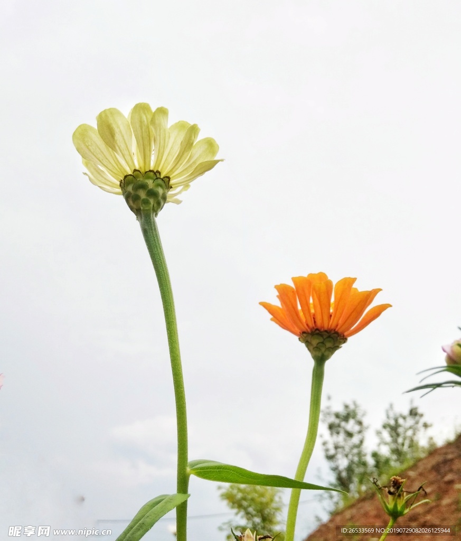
Camera-to-green flower center seen at (145, 192) range? Round it.
Answer:
about 34cm
In the real world, how wide is the green flower center seen at (145, 192)? Round it.
Answer:
about 2cm
How long is the orange flower seen at (323, 311) from one end to the other? Round it.
Answer:
about 6cm
What depth would a depth sensor at the camera report for the green leaf seen at (246, 476)? Round it.
Answer:
about 30cm
Please, the length of the white flower petal seen at (142, 134)? Round it.
Answer:
about 3cm
